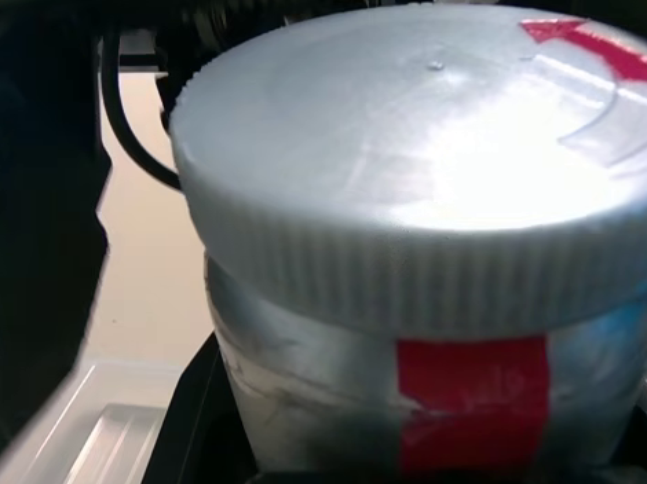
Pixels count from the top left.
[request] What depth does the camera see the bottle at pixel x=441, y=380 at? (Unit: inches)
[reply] I'd estimate 2.2 in.
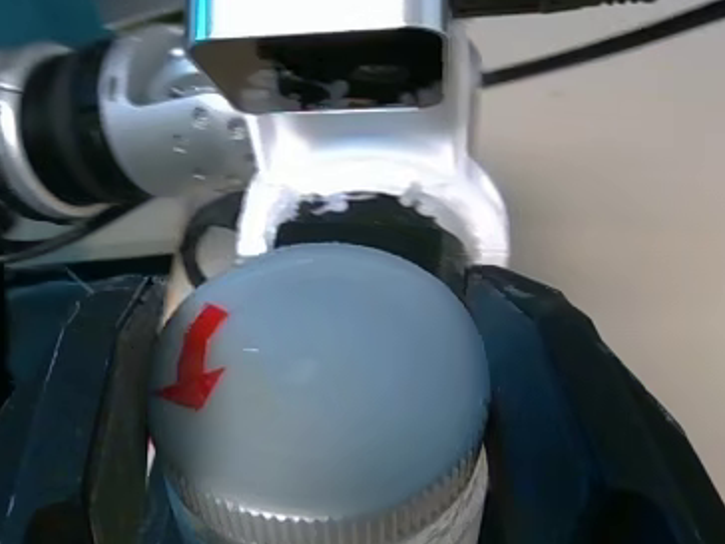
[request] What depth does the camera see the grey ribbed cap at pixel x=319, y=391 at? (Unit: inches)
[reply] I'd estimate 4.4 in.
